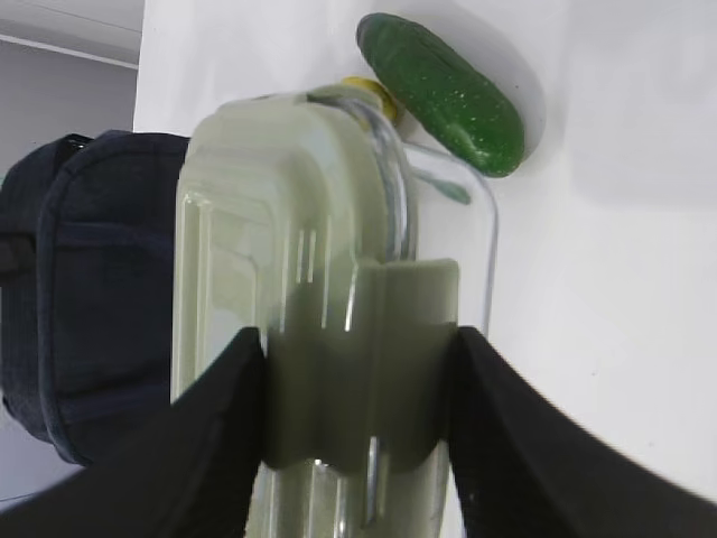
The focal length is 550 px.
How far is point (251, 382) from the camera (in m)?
0.097
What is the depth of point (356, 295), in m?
0.100
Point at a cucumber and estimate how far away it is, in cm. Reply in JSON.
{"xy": [454, 101], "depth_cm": 31.0}
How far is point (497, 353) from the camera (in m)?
0.103
